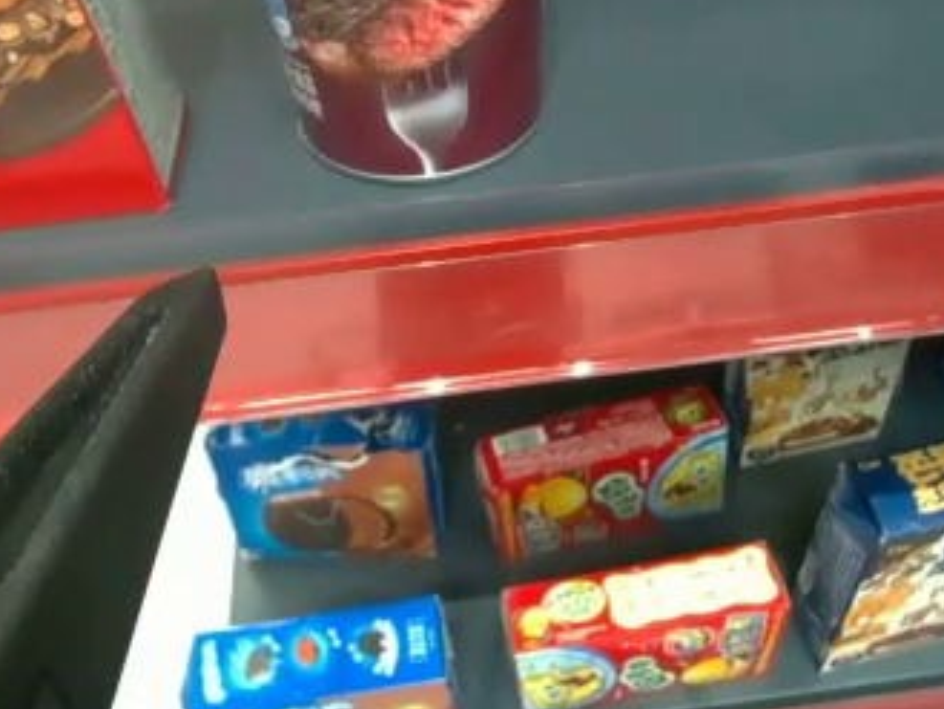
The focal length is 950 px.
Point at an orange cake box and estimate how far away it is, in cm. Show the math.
Position in the image: (638, 630)
Opposite edges: (513, 653), (787, 603)
Size in pixels = √((787 − 513)² + (653 − 603)²) = 279 px
Real size ≈ 13.2 cm
Distance from the camera = focal length × real size ÷ size in pixels = 950 × 13.2 ÷ 279 = 44.9 cm
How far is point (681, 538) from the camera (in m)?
0.545
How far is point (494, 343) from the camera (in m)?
0.215
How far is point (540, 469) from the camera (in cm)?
49.7
